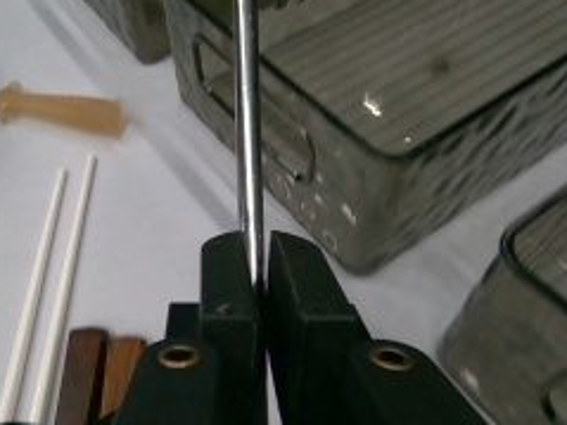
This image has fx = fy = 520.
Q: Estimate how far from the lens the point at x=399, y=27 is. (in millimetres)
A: Close to 327 millimetres.
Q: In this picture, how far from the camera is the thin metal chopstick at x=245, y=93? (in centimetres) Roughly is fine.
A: Depth: 12 centimetres.
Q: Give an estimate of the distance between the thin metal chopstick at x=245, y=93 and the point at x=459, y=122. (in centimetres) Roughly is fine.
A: Somewhere around 8 centimetres.
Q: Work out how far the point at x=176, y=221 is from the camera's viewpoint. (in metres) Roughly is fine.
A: 0.24 metres.
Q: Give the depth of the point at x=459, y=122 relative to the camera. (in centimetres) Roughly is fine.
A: Close to 18 centimetres.
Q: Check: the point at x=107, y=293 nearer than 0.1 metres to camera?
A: No
